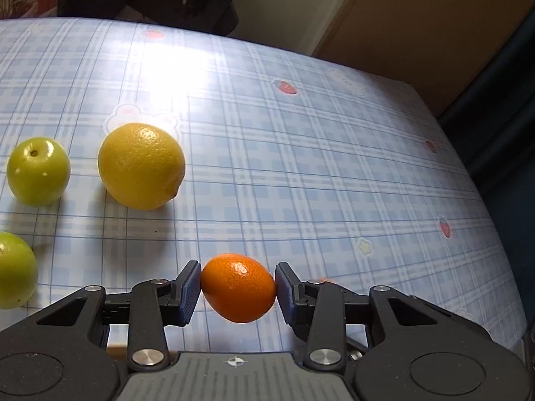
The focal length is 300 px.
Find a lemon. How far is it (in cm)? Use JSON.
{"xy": [141, 166], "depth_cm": 17.1}
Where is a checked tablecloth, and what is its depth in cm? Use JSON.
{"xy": [283, 166], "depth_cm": 27.7}
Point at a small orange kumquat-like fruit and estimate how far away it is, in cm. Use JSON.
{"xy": [239, 287], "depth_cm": 12.7}
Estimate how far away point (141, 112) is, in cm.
25.5
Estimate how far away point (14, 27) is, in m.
0.264
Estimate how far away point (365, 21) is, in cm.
46.7
